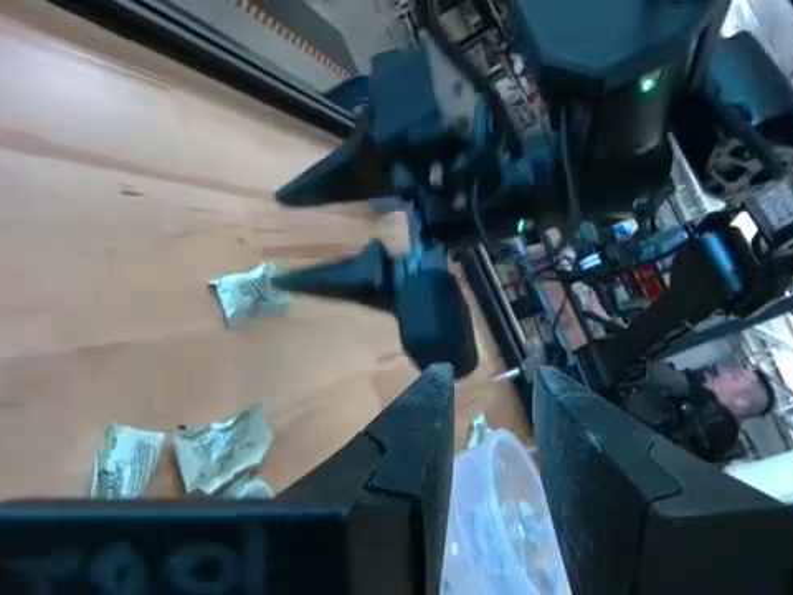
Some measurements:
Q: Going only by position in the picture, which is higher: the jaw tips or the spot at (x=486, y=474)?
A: the jaw tips
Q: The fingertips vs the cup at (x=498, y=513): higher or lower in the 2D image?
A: higher
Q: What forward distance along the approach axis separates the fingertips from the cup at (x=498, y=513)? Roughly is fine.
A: 13 centimeters
